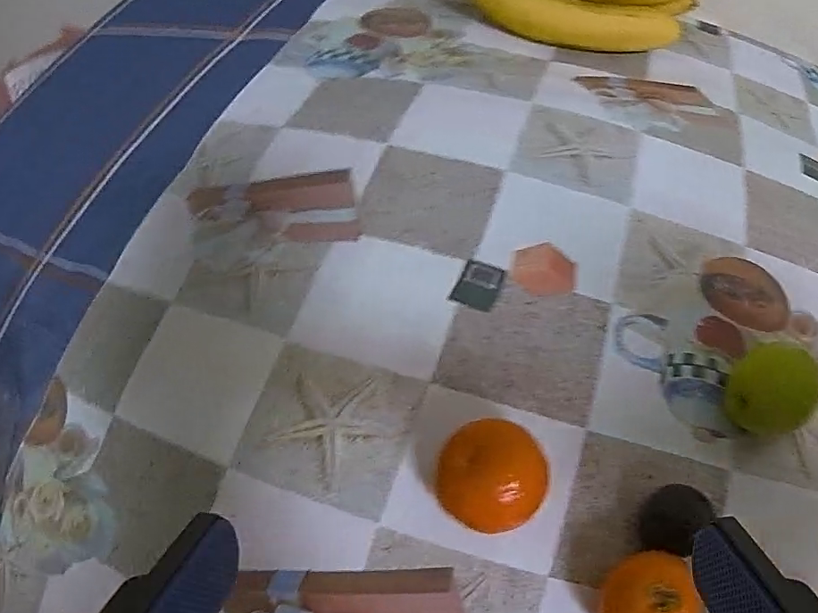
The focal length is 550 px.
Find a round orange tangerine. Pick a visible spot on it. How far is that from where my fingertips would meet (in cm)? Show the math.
Where the fingertips would meet: pixel (459, 500), depth ≈ 13.1 cm
Round orange tangerine: pixel (492, 475), depth ≈ 17.3 cm
Ahead = object depth - fingertip depth = 17.3 - 13.1 = 4.2 cm
Right of the fingertips ≈ 1.0 cm
Down from the fingertips ≈ 0.3 cm
Distance = sqrt(ahead^2 + right^2 + down^2) = sqrt(4.2^2 + 1.0^2 + 0.3^2) = 4.3 cm
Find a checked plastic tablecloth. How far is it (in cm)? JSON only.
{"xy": [541, 194], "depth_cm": 26.5}
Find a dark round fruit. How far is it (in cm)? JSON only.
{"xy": [671, 517], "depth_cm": 17.9}
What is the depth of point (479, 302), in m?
0.237
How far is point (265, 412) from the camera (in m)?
0.214
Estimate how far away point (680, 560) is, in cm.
16.8
